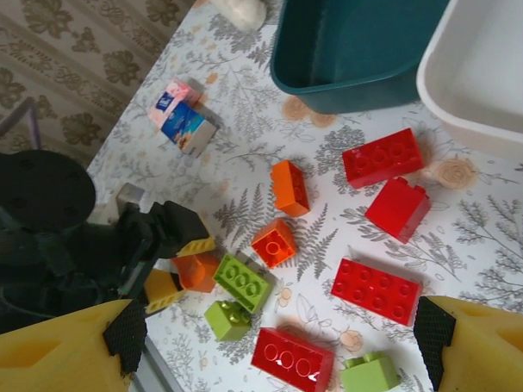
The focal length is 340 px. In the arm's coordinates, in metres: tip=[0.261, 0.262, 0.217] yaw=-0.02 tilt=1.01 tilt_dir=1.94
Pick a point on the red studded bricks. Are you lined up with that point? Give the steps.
Red studded bricks: pixel (376, 291)
Going straight down, the gripper lands at: (417, 335)
Error right in the picture ≈ -0.021 m
Error up in the picture ≈ 0.032 m
Picture right, in the arm's axes = (cos(yaw), sin(yaw)) = (cos(-0.02), sin(-0.02)) = (1.000, -0.020)
Picture up, in the arm's axes = (-sin(yaw), cos(yaw)) = (0.020, 1.000)
Move = error right × picture right + error up × picture up = -0.021 × (1.000, -0.020) + 0.032 × (0.020, 1.000) = (-0.020, 0.032) m
Goal = tip + move = (0.261, 0.262) + (-0.020, 0.032) = (0.241, 0.294) m
Length of the move = √((-0.020)² + 0.032²) = 0.038 m
Lined up (within 0.02 m)? 0.038 ≥ 0.02, so no
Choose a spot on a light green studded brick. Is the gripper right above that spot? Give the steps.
Light green studded brick: pixel (244, 281)
Going straight down, the gripper lands at: (417, 335)
Error right in the picture ≈ -0.154 m
Error up in the picture ≈ 0.056 m
Picture right, in the arm's axes = (cos(yaw), sin(yaw)) = (cos(-0.02), sin(-0.02)) = (1.000, -0.020)
Picture up, in the arm's axes = (-sin(yaw), cos(yaw)) = (0.020, 1.000)
Move = error right × picture right + error up × picture up = -0.154 × (1.000, -0.020) + 0.056 × (0.020, 1.000) = (-0.153, 0.059) m
Goal = tip + move = (0.261, 0.262) + (-0.153, 0.059) = (0.108, 0.321) m
Length of the move = √((-0.153)² + 0.059²) = 0.164 m
Lined up (within 0.02 m)? 0.164 ≥ 0.02, so no
